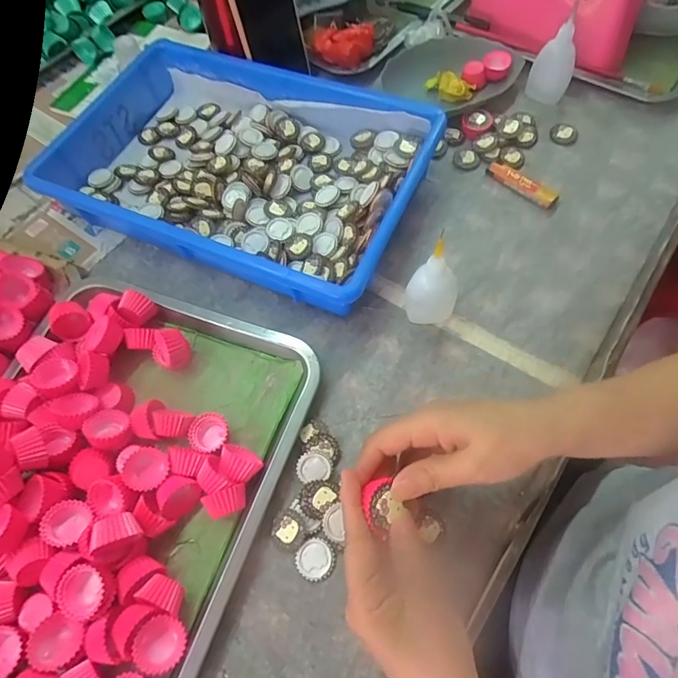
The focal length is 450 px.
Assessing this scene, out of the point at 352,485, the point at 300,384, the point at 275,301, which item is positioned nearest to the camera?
the point at 352,485

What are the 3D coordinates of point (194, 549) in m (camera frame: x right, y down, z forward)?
(-0.110, 0.161, 0.346)

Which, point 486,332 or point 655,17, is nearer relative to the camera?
point 486,332

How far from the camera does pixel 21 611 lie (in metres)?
0.315

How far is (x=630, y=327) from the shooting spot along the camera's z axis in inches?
16.40

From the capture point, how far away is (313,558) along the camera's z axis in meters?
0.335

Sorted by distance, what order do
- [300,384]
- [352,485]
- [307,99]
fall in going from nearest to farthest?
[352,485] → [300,384] → [307,99]

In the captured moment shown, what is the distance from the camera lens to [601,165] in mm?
488

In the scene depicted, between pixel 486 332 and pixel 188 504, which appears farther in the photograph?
pixel 486 332

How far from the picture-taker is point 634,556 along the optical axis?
283mm

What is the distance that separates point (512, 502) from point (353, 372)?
0.162 m

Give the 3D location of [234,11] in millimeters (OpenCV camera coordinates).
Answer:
(-110, -343, 475)

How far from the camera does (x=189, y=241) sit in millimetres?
404

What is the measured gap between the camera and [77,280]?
0.435 metres

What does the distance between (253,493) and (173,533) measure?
0.221 ft

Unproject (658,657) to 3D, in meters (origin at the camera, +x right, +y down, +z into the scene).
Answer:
(0.165, 0.165, 0.235)

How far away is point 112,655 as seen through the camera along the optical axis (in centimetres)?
30.0

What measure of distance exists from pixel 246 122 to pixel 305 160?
7.9 cm

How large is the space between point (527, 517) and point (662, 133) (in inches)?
17.66

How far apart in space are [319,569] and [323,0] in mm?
617

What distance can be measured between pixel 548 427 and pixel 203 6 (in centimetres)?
56.6

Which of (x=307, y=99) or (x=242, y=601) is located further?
(x=307, y=99)

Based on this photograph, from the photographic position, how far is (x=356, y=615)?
0.249m
